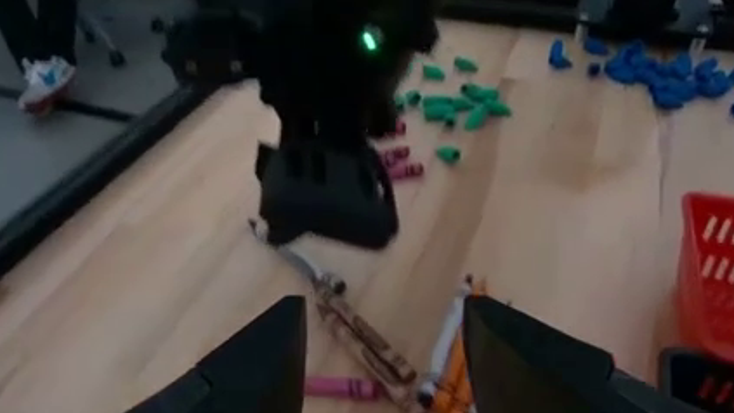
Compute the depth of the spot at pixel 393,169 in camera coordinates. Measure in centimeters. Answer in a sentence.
In this image, the depth of the spot at pixel 393,169 is roughly 42.9 centimeters.
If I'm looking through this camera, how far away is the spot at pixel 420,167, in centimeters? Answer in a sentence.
The camera is separated from the spot at pixel 420,167 by 42.8 centimeters.
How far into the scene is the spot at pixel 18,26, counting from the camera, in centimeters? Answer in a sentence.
Along the camera's viewing axis, the spot at pixel 18,26 is 222.3 centimeters out.
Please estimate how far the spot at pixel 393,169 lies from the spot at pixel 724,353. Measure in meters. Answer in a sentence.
The direct distance between the spot at pixel 393,169 and the spot at pixel 724,353 works out to 0.250 meters.
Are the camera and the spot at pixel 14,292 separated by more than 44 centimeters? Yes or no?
No.
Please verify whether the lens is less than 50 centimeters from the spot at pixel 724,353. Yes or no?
Yes.
